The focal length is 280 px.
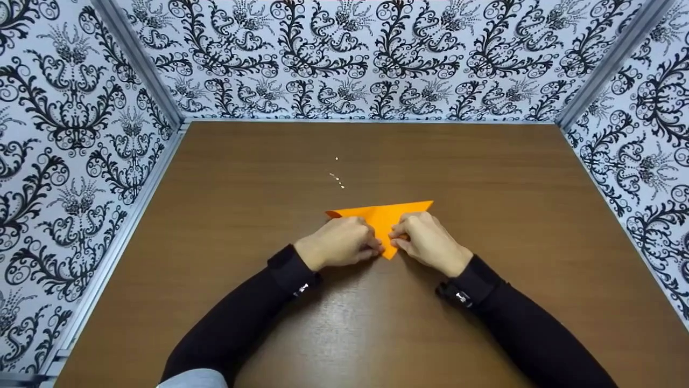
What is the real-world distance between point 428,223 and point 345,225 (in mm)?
154

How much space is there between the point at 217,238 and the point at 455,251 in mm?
517

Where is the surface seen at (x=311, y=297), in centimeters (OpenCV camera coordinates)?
(-5.9, 20.0, 53.1)

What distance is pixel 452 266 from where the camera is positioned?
0.472 metres

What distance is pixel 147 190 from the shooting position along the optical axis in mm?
752

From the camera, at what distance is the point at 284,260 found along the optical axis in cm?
46.8

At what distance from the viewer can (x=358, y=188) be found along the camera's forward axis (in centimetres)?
70.2

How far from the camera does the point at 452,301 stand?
1.703ft

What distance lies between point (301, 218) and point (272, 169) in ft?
0.559

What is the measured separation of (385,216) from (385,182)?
0.343 feet

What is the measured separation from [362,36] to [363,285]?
1.865 feet

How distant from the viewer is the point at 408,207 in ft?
2.161

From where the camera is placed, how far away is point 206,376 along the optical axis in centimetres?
38.0

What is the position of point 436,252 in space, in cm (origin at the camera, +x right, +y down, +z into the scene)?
(16.3, 10.5, 49.1)

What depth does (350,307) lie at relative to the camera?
53.0cm

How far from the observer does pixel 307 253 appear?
1.551 feet

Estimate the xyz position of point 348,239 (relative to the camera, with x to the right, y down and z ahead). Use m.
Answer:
(0.010, 0.084, 0.497)

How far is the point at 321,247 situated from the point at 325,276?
10.2cm
